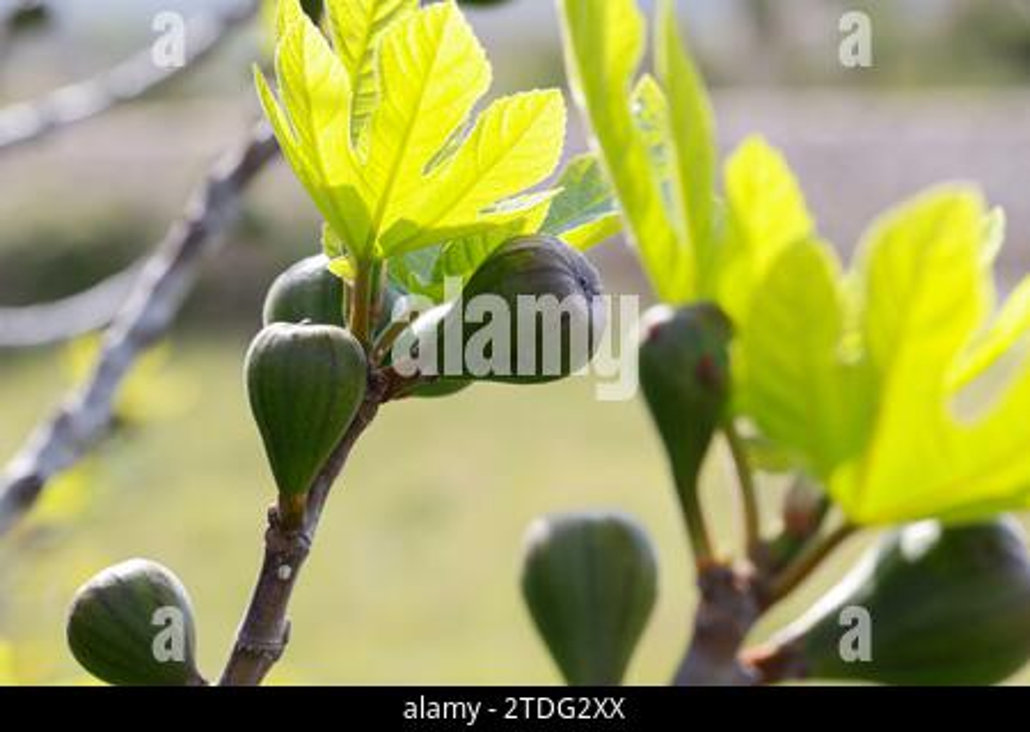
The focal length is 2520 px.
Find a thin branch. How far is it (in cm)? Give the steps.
Location: (287, 563)
Edge pixels: (234, 685), (374, 376)
Span in the image = √((374 - 234)² + (685 - 376)²) = 339 px
True span ≈ 8.4 cm
Distance = focal length · true span / span in the image = 2520 · 8.4 / 339 = 62.4 cm
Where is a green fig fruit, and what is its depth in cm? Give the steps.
Location: (685, 387)
Edge pixels: (685, 307), (692, 531)
Span in the image = √((692 - 685)² + (531 - 307)²) = 224 px
True span ≈ 5.4 cm
Distance = focal length · true span / span in the image = 2520 · 5.4 / 224 = 60.8 cm
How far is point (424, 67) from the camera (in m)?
0.599
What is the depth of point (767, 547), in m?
0.631
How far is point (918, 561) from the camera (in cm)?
62.2
